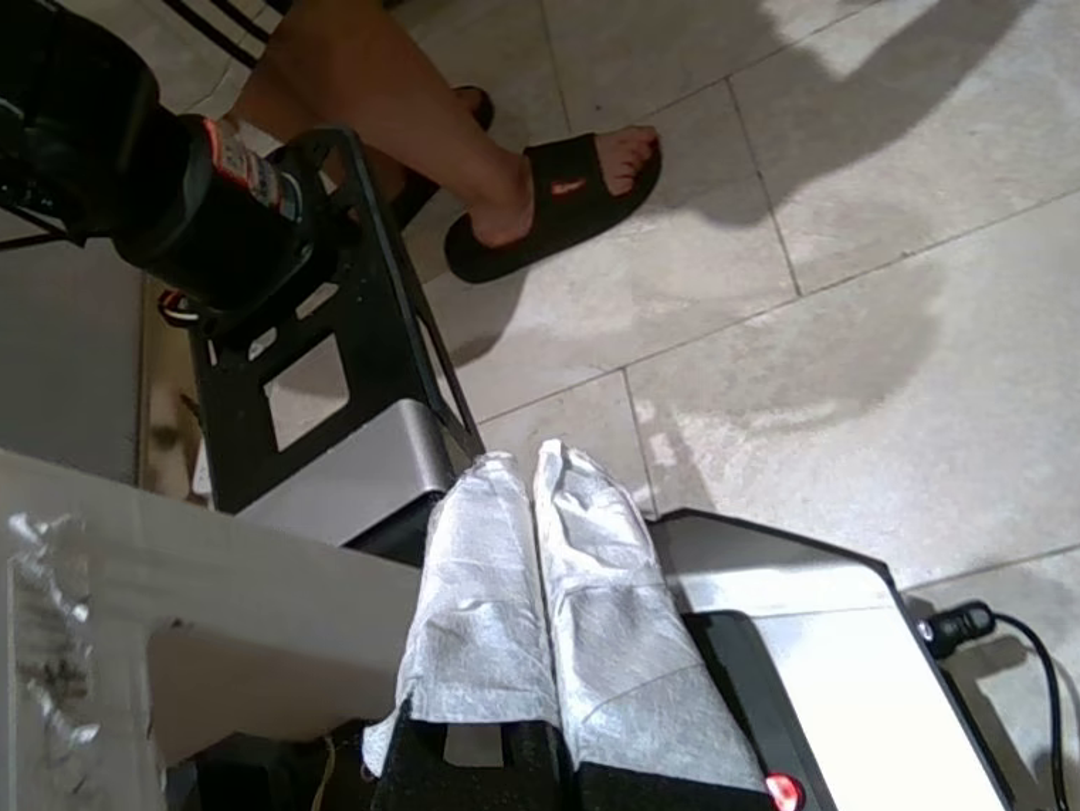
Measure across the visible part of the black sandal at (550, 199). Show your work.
Physical size ≈ 14.6 cm
Opposite edges: (528, 147), (571, 246)
Size in the image = √((571 − 528)² + (246 − 147)²) = 108 px
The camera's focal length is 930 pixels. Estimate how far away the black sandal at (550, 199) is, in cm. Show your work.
Depth = focal length × physical size / size in the image = 930 × 14.6 / 108 = 125.7 cm
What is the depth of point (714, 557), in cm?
76.0
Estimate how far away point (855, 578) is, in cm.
68.2
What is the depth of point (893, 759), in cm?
63.0
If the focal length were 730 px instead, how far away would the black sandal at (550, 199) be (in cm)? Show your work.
Depth = focal length × physical size / size in the image = 730 × 14.6 / 108 = 98.7 cm
